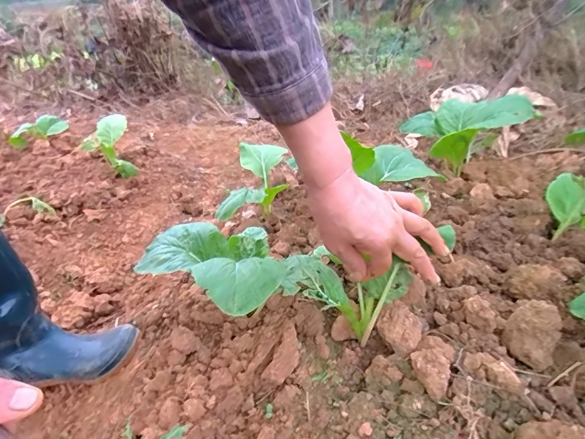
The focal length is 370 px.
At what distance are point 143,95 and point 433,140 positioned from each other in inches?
52.24

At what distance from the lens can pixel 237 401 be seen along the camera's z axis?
0.426 meters

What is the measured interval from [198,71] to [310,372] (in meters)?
1.614

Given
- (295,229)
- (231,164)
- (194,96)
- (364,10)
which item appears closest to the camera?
(295,229)

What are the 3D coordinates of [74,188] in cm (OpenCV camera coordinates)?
(-55.3, -7.9, 94.7)

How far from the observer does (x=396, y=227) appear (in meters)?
0.381

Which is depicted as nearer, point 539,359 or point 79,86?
point 539,359

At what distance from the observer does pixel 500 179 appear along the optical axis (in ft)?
2.543

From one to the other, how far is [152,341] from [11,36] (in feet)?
7.168

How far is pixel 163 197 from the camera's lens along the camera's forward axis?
41.65 inches

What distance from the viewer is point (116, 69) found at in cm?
172.9

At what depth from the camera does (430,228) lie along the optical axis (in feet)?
1.288

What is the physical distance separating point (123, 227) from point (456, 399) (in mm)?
833

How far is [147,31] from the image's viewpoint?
5.150 ft

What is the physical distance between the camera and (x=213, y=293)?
37.6 cm

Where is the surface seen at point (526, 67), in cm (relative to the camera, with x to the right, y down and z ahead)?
(68.9, -44.8, 110.2)

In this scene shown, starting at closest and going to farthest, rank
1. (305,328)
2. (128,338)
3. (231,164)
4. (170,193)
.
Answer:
(305,328) → (128,338) → (170,193) → (231,164)

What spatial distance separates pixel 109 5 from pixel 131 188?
103.3 cm

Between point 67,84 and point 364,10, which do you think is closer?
point 364,10

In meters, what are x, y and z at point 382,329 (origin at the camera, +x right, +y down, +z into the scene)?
(0.104, 0.127, 0.432)

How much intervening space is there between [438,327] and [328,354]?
0.137 metres

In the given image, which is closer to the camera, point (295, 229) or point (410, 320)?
point (410, 320)

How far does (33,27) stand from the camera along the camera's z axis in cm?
175.1
